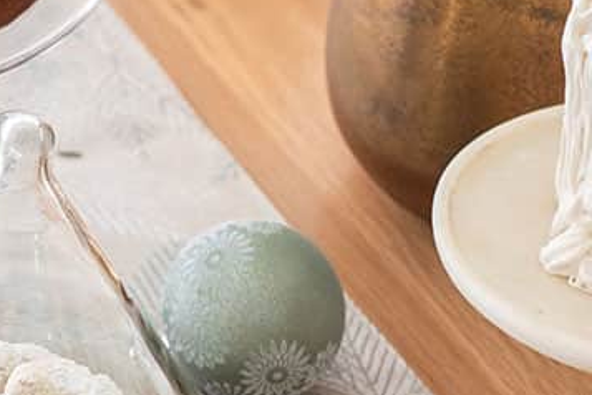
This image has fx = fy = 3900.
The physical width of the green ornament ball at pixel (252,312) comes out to 0.08 m.
